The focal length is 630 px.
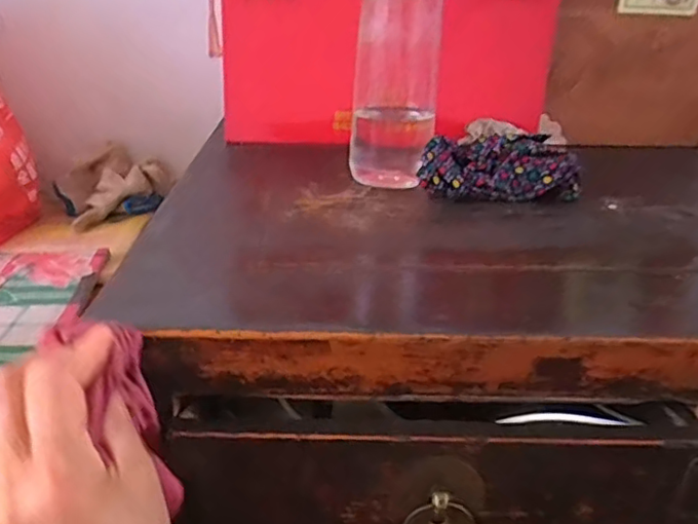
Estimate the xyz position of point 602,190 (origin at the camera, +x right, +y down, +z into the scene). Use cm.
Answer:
(21.2, -6.0, 55.8)

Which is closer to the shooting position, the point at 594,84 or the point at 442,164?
the point at 442,164

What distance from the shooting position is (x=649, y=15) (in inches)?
27.40

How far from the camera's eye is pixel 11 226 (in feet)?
2.717

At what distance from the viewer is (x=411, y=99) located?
565 millimetres

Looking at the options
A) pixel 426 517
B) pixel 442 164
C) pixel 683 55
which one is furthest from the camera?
pixel 683 55

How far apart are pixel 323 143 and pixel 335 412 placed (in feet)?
1.349

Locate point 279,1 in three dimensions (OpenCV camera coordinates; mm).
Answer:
(-73, -268, 652)

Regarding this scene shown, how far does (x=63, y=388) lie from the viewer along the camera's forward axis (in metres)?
0.247

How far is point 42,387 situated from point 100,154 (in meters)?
0.721

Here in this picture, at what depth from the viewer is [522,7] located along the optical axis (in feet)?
2.349

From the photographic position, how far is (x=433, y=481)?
0.316 m

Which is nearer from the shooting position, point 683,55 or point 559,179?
point 559,179

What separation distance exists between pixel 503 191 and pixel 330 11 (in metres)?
0.281

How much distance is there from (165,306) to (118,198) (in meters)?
0.475

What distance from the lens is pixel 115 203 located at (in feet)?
2.805

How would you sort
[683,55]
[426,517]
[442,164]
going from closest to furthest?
[426,517]
[442,164]
[683,55]

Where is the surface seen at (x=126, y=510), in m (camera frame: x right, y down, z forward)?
(-0.092, 0.102, 0.251)

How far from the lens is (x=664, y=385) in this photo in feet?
1.103

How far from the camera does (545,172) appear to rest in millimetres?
530

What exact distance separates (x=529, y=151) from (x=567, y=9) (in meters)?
0.244

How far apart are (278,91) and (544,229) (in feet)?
1.126
